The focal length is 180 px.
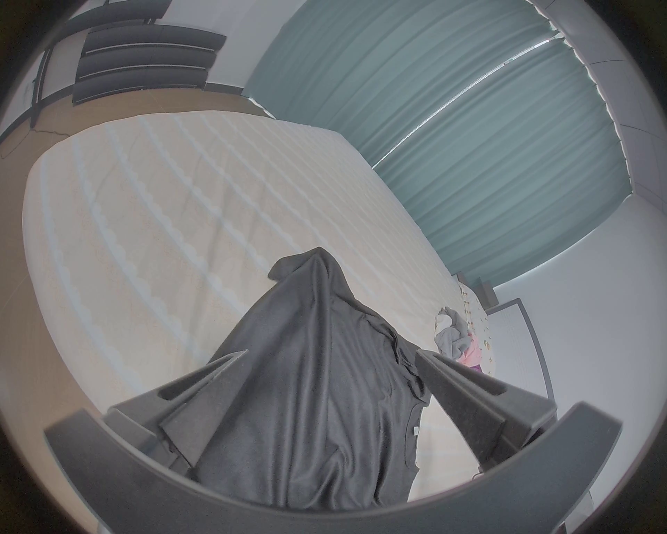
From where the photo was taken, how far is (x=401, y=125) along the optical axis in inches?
43.53

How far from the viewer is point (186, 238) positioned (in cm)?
20.4

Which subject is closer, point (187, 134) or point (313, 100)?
point (187, 134)

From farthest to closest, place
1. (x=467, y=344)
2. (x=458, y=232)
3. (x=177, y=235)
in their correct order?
(x=458, y=232) → (x=467, y=344) → (x=177, y=235)

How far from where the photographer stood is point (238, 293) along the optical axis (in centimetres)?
22.7

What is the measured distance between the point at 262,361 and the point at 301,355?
5.7 centimetres

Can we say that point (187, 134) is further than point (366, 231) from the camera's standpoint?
No

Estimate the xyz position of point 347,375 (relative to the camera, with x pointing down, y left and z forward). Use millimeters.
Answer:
(181, -25, 270)

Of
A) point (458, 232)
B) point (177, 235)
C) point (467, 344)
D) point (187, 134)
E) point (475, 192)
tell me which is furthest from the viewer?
point (458, 232)

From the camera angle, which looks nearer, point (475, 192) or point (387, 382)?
point (387, 382)

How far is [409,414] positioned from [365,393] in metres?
0.170

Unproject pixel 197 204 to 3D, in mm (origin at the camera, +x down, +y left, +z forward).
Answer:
(-98, 214, 233)

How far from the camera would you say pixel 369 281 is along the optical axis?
0.446m

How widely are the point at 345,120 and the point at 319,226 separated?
4.578 ft

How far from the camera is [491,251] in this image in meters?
1.339

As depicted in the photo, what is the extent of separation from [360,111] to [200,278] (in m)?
1.625

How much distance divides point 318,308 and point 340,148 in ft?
3.066

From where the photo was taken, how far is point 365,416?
0.817 feet

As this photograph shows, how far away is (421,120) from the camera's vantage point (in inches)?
40.48

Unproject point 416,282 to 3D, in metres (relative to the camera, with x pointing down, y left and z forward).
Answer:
(0.062, -0.330, 0.669)

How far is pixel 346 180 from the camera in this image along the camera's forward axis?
67.3 cm

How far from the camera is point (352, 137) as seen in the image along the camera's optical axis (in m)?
1.299

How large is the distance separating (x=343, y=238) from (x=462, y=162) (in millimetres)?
1367
